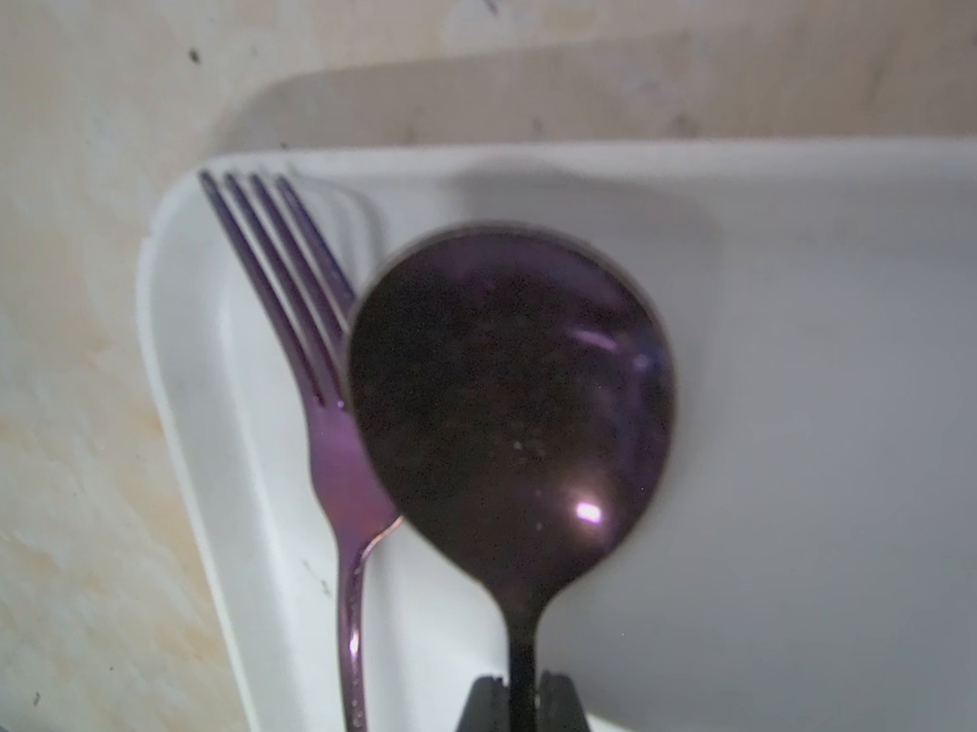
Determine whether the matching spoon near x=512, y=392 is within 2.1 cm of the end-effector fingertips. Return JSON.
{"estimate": false}
